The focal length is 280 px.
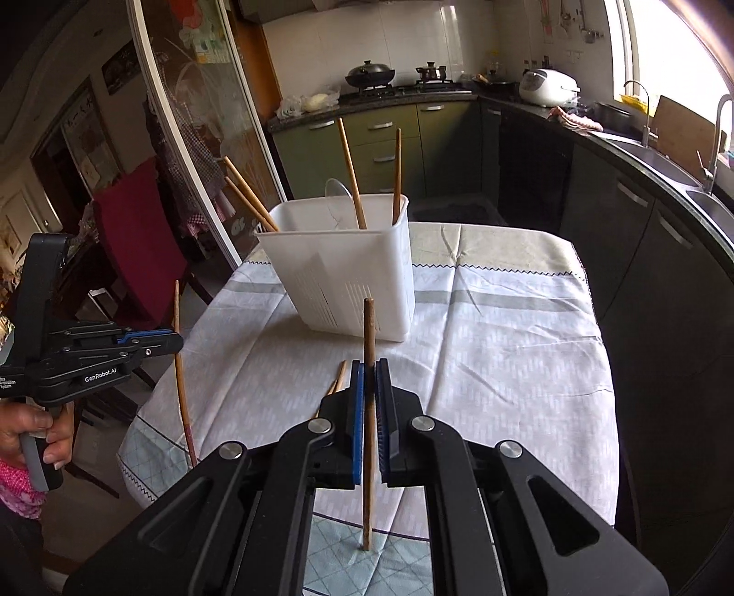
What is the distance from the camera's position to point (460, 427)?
0.795 ft

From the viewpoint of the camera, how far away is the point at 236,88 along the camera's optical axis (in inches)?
40.38

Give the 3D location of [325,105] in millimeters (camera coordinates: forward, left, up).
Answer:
(1479, 247, 1266)

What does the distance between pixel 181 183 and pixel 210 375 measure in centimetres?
101.8

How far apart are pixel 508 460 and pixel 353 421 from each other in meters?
0.050

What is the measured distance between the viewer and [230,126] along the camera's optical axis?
39.60 inches

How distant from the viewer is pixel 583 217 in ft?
2.454

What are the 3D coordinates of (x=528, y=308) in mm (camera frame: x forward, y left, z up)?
(317, -208, -8)

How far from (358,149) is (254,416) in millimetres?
1627

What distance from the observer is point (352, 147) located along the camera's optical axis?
152.0 centimetres

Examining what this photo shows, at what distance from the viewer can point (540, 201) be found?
1024mm

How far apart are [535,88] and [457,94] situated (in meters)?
0.508

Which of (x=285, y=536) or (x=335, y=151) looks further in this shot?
(x=335, y=151)

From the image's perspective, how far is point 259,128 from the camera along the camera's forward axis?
128.8 centimetres

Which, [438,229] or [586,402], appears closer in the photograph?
[586,402]

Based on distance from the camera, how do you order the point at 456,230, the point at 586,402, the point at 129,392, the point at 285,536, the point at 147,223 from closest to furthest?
the point at 285,536, the point at 586,402, the point at 456,230, the point at 147,223, the point at 129,392

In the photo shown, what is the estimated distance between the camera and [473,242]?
1.385 ft

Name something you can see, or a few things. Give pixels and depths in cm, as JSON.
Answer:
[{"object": "basket", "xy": [340, 266], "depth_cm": 25.1}]
